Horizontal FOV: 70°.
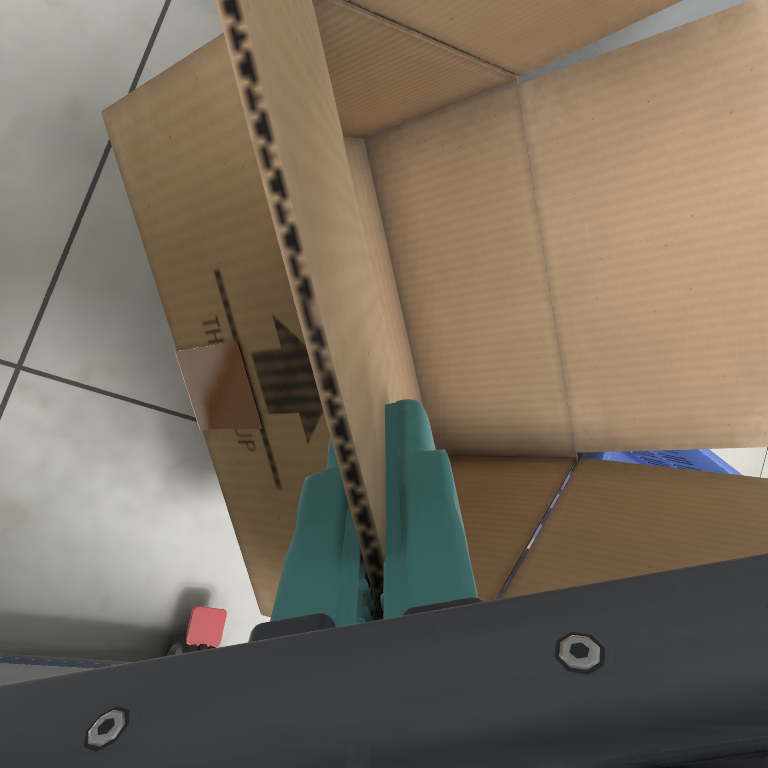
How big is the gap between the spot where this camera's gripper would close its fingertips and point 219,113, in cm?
17.9

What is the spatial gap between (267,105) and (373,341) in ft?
0.275

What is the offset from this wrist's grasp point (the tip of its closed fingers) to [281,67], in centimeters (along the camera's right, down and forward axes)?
(-1.8, -6.8, -5.9)

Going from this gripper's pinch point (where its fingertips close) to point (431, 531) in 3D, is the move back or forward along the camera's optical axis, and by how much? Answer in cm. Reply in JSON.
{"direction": "back", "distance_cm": 5.7}

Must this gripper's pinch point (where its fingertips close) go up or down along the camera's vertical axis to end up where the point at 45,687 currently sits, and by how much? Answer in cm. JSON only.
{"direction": "down", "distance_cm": 2.2}

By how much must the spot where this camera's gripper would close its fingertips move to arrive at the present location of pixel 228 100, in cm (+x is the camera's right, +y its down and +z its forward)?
(-6.8, -13.8, 8.7)

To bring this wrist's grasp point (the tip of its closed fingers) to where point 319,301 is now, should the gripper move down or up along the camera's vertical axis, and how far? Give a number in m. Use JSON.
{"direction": "up", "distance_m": 0.027}

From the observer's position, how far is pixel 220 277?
10.83 inches

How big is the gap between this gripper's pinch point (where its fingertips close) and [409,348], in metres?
0.370

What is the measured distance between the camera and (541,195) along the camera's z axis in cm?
41.5

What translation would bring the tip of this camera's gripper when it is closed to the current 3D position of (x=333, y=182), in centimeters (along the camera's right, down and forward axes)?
(-1.3, -6.5, -1.6)

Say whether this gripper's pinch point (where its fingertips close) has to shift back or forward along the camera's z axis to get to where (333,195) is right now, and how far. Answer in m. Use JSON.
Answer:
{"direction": "back", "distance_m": 0.022}

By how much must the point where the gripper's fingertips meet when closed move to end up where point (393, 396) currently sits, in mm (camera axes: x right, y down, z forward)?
(3, -10, 32)

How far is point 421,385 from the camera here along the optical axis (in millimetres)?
525

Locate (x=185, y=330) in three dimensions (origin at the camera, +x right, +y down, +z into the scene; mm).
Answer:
(-110, -30, 302)

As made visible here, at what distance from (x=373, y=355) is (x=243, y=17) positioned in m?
0.085

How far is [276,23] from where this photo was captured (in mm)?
97

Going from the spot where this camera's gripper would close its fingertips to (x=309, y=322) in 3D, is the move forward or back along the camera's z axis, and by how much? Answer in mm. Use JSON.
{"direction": "back", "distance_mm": 69}

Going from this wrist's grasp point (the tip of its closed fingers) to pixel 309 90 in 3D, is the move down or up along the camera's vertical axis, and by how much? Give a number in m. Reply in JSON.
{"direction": "up", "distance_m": 0.081}

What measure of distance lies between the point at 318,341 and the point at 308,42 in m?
0.102
